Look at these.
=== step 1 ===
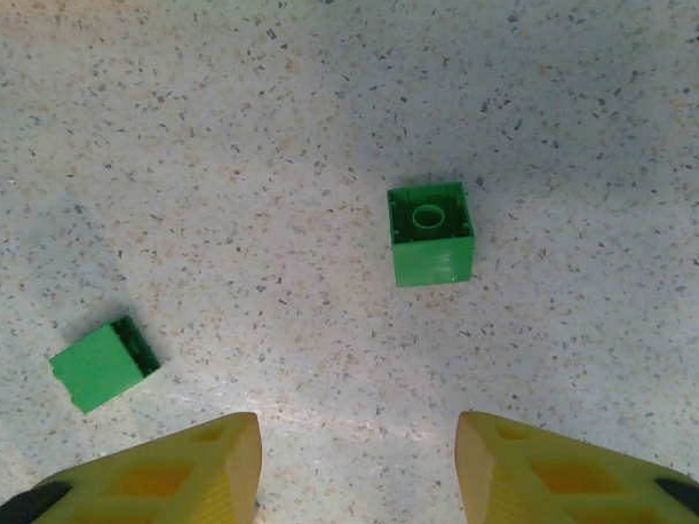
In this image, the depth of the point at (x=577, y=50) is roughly 18.5 centimeters.
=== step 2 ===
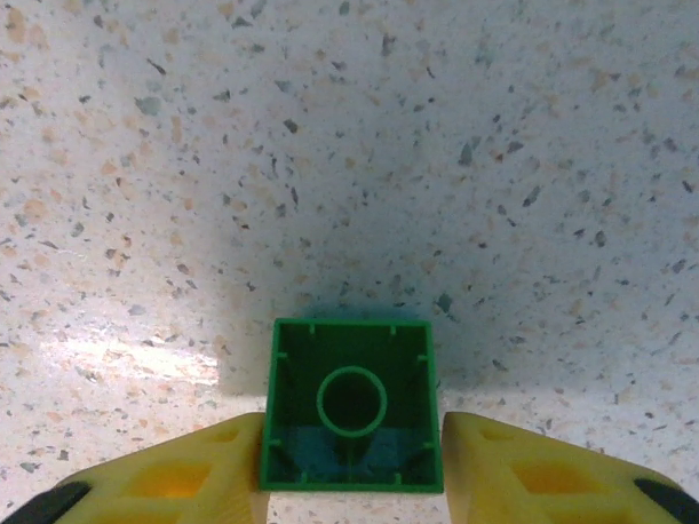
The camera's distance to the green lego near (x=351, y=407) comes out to 9.8 centimeters.
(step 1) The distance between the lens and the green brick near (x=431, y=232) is 17.8 centimeters.
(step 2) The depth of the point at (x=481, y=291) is 9.7 centimeters.
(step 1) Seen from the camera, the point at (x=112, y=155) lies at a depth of 21.1 centimeters.
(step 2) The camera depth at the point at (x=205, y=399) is 10.5 centimeters.
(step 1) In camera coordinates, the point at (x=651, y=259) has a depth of 19.3 centimeters.
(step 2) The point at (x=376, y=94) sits 8.5 centimeters from the camera.
